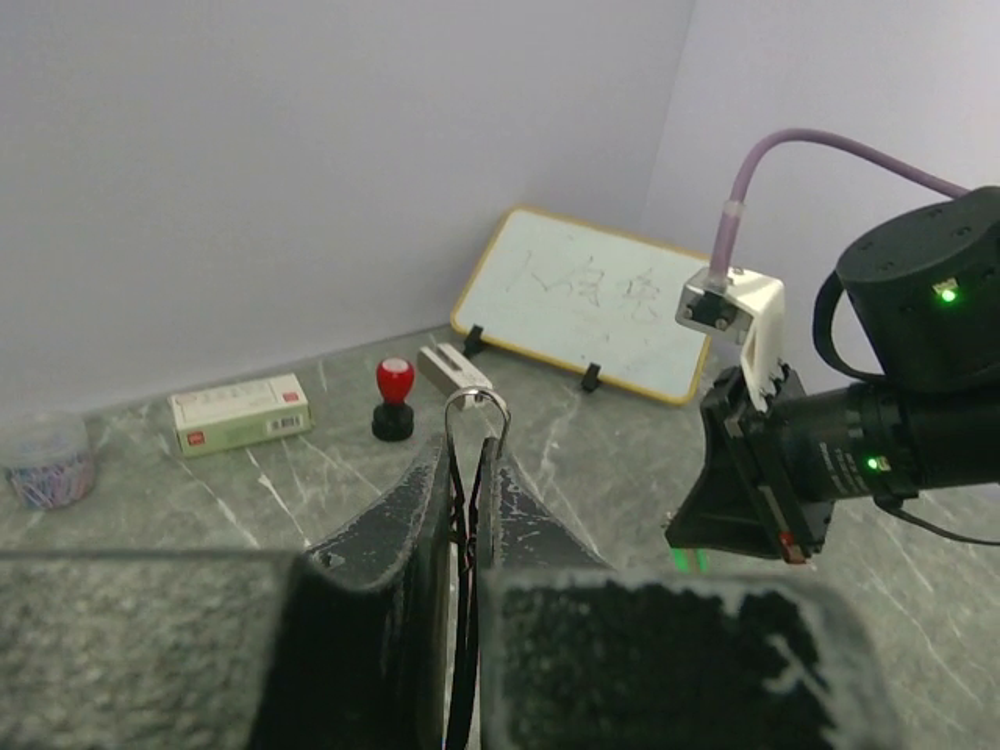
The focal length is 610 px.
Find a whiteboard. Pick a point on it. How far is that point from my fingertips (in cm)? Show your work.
Where the fingertips would meet: pixel (503, 456), depth ~ 14.9 cm
Whiteboard: pixel (567, 292), depth ~ 75.4 cm
Ahead = object depth - fingertip depth = 75.4 - 14.9 = 60.5 cm
Right of the fingertips ~ 8.4 cm
Down from the fingertips ~ -12.5 cm
Distance = sqrt(ahead**2 + right**2 + down**2) = sqrt(60.5**2 + 8.4**2 + (-12.5)**2) = 62.3 cm
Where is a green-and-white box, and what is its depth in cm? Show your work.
Pixel: (238, 414)
Edge pixels: (236, 383), (247, 445)
Apparent span = sqrt((247 - 236)**2 + (445 - 383)**2) = 63 px
True span ~ 6.0 cm
Distance = focal length * true span / apparent span = 610 * 6.0 / 63 = 58.1 cm
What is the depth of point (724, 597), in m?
0.033
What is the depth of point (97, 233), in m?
0.530
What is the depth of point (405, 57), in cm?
62.2
